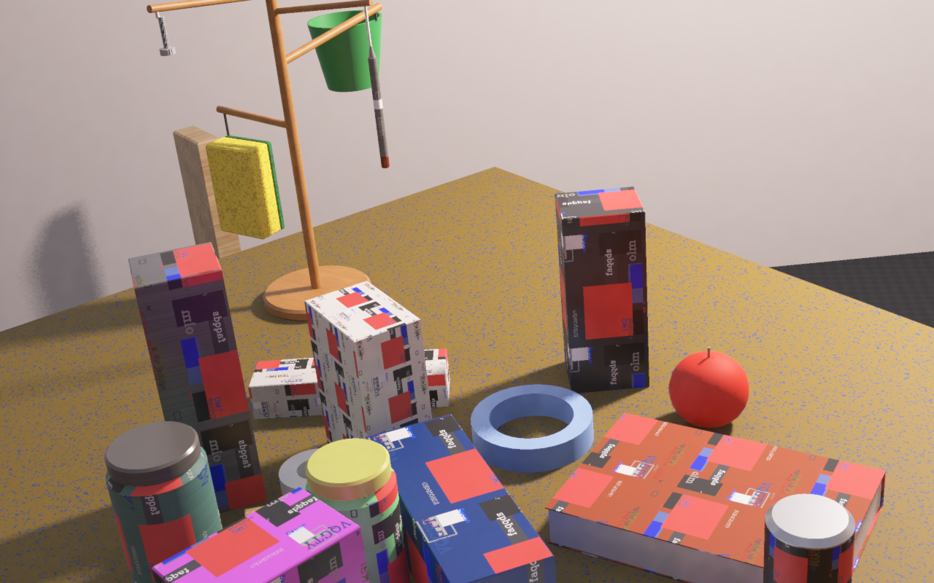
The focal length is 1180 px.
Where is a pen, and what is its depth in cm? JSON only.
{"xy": [378, 108], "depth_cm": 120.6}
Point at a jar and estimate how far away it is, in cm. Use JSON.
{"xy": [160, 493], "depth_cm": 86.0}
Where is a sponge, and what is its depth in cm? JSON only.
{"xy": [245, 186], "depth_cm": 131.3}
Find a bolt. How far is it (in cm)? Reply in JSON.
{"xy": [166, 47], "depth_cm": 111.6}
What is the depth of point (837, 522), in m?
0.71
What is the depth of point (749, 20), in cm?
311.7
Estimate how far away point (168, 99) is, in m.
3.14
